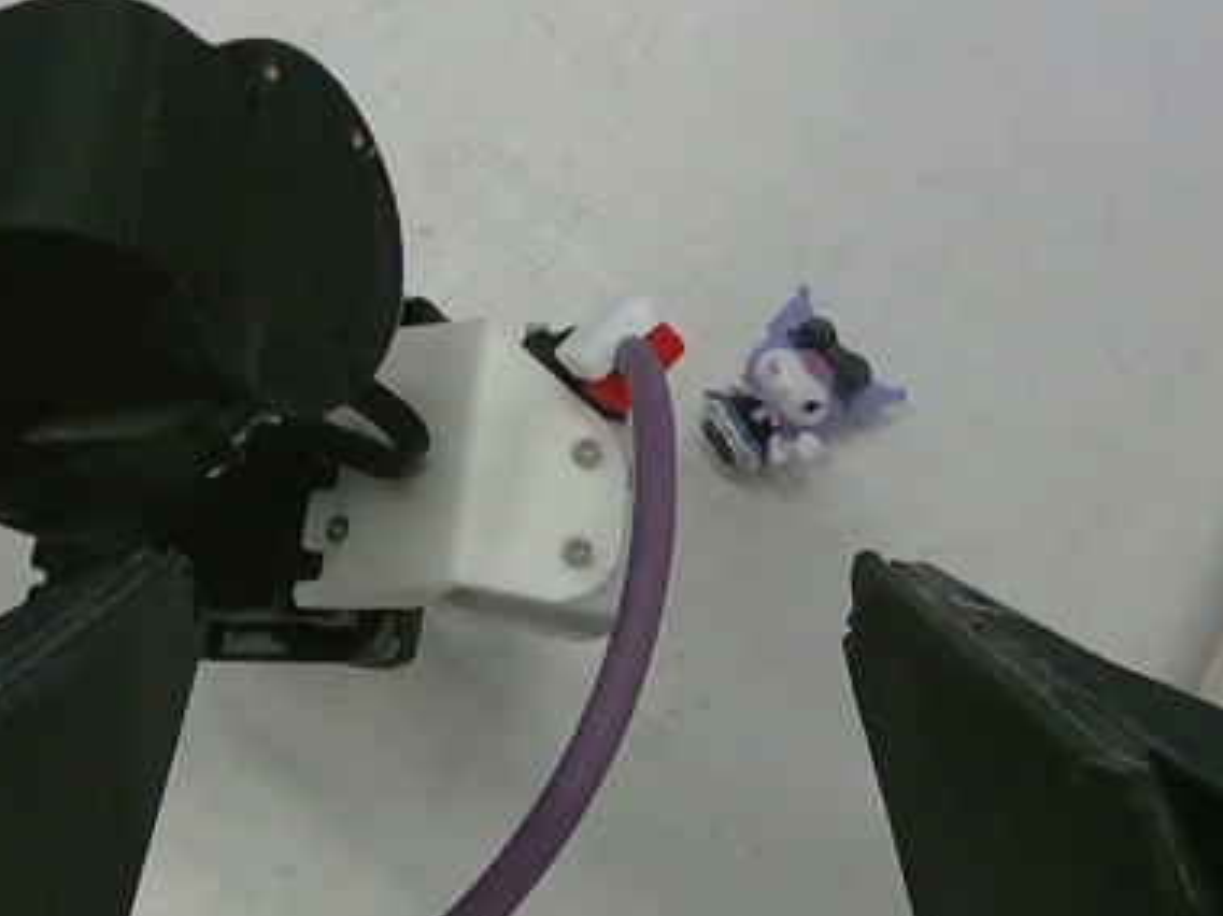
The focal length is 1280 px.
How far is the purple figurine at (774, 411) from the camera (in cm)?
44.2
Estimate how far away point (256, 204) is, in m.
0.177
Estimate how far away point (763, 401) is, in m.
0.436
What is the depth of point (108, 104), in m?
0.159
